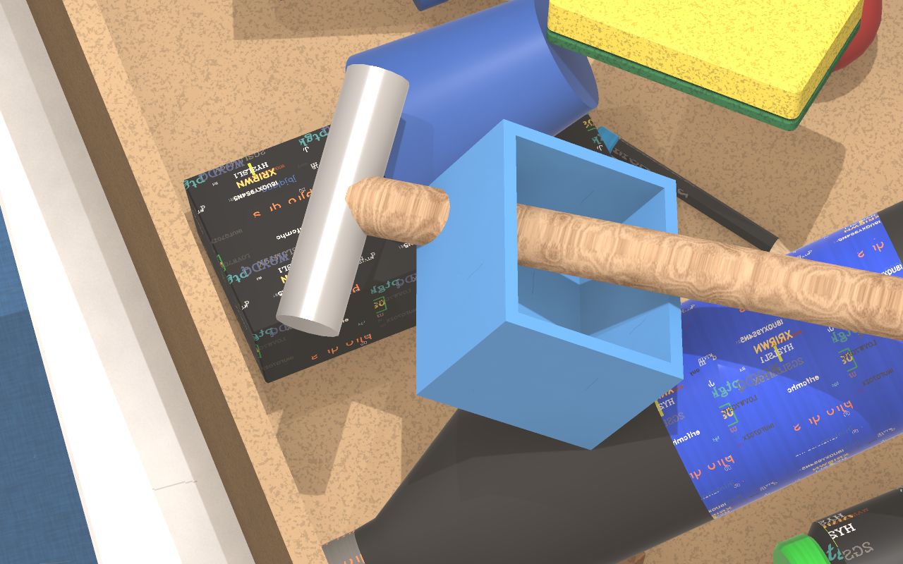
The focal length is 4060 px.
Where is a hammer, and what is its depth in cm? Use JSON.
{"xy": [542, 239], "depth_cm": 163.3}
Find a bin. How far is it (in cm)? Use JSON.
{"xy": [523, 350], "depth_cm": 159.6}
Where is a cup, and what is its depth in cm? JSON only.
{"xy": [480, 84], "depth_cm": 171.1}
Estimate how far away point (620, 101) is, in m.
1.858
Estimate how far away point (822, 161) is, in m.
1.851
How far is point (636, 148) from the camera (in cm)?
184.5
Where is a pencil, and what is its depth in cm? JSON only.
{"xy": [695, 195], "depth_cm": 183.5}
